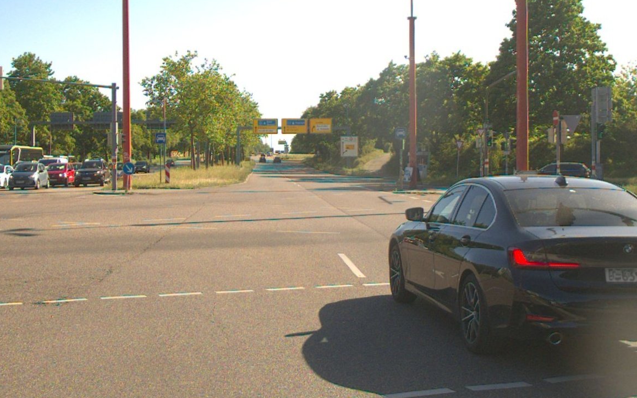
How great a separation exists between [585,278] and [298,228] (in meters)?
14.7

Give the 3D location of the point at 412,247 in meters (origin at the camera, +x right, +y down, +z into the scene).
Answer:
(1.03, 0.50, 9.86)

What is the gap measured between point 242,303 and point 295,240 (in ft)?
25.8

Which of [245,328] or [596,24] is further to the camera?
[596,24]

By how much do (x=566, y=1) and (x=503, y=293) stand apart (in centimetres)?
6235

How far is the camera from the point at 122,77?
47.1 metres

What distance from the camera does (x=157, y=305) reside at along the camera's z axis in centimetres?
984

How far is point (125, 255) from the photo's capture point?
48.3 ft

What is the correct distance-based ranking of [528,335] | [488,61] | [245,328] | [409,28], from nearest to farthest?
[528,335], [245,328], [409,28], [488,61]

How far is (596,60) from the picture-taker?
68.7 meters

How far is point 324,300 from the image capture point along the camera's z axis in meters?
10.4

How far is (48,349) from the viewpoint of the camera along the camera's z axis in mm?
7446

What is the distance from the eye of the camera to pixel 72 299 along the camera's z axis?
33.4 ft

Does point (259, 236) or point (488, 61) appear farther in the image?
point (488, 61)

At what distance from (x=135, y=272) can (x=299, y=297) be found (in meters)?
3.08

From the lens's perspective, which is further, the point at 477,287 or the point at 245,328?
the point at 245,328

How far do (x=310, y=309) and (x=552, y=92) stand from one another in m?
61.7

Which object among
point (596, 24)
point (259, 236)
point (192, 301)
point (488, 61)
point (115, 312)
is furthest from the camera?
point (488, 61)

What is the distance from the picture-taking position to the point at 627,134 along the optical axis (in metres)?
69.8

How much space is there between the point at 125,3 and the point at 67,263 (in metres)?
35.9

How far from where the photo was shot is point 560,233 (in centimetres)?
679

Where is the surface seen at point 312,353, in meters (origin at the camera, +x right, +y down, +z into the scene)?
(-0.05, 1.22, 7.50)

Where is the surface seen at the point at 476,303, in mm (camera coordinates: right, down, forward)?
(1340, 847, 7734)
